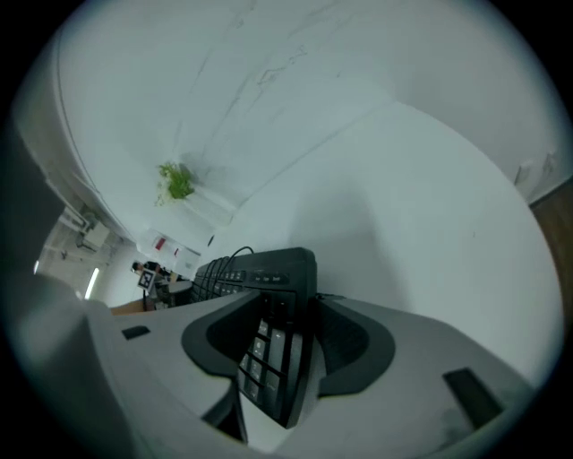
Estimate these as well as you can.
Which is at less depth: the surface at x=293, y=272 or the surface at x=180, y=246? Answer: Should be the surface at x=293, y=272.
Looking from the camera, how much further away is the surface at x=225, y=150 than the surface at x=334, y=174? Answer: It's 0.119 meters deeper.
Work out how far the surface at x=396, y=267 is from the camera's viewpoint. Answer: 0.091 meters or so.
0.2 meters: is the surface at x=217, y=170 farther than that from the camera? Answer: Yep.
